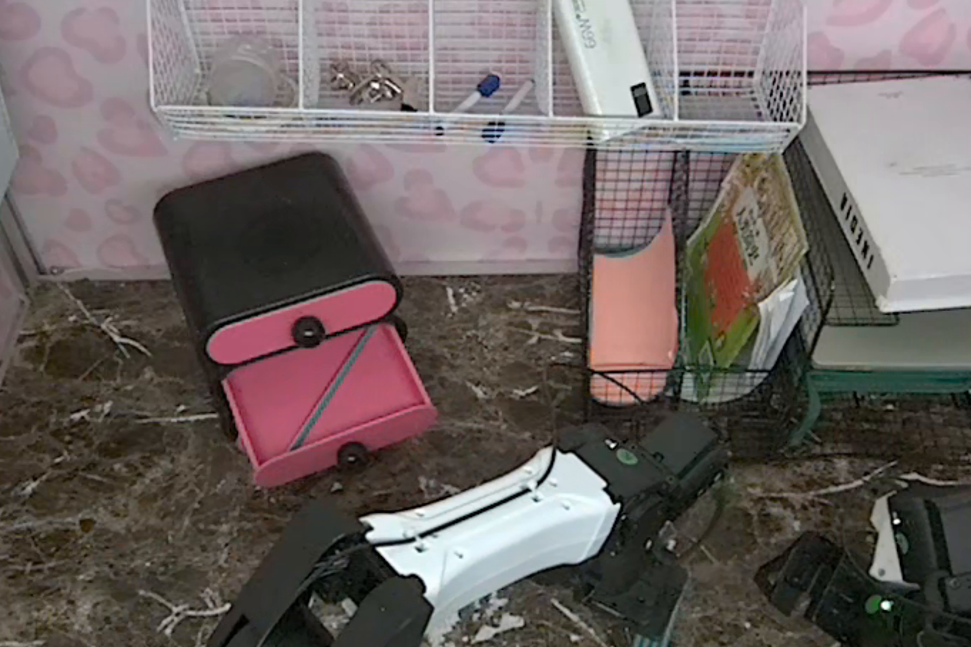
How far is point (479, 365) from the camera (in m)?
1.15
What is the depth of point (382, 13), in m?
0.99
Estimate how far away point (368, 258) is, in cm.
101.9
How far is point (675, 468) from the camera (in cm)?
76.5
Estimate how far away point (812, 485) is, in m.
1.04
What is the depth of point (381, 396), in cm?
102.5
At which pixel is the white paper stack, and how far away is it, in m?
(950, 207), 0.937 m
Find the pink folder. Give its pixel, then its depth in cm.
(632, 304), 115.0 cm
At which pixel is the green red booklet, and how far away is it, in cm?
(749, 264), 103.4 cm
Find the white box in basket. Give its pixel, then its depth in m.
(609, 56), 0.935 m
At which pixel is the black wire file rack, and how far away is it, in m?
(707, 294), 1.110 m
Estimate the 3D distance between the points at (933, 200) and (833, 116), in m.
0.14
